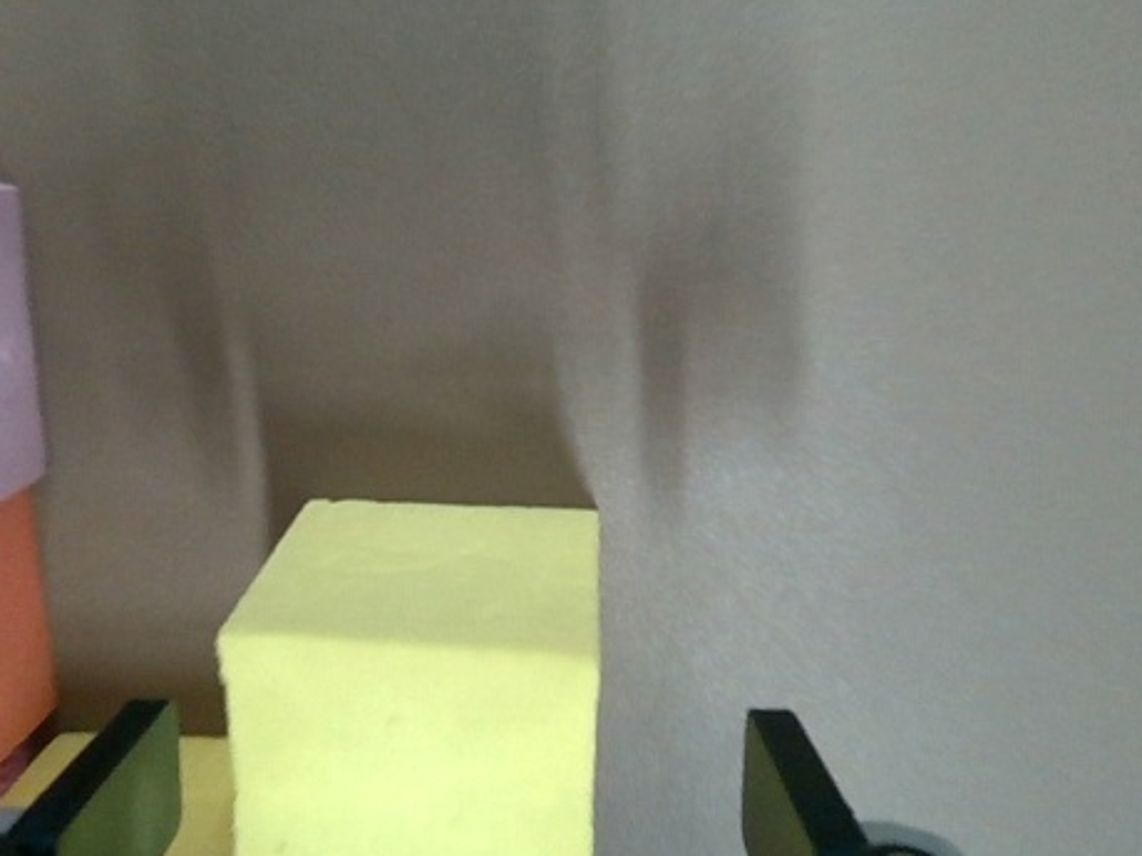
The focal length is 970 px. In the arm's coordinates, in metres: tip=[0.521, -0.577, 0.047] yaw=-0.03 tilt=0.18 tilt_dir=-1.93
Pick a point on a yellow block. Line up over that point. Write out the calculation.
Yellow block: pixel (408, 656)
Going straight down, the gripper lands at: (463, 758)
Offset right in the picture: about -0.006 m
Offset up in the picture: about 0.026 m
Picture right, in the arm's axes = (cos(yaw), sin(yaw)) = (cos(-0.03), sin(-0.03)) = (1.000, -0.030)
Picture up, in the arm's axes = (-sin(yaw), cos(yaw)) = (0.030, 1.000)
Move = offset right * picture right + offset up * picture up = -0.006 * (1.000, -0.030) + 0.026 * (0.030, 1.000) = (-0.005, 0.026) m
New position = tip + move = (0.521, -0.577) + (-0.005, 0.026) = (0.516, -0.551) m
Distance to move = sqrt((-0.005)^2 + 0.026^2) = 0.026 m
Lined up already (within 0.02 m)? 0.026 >= 0.02, so no
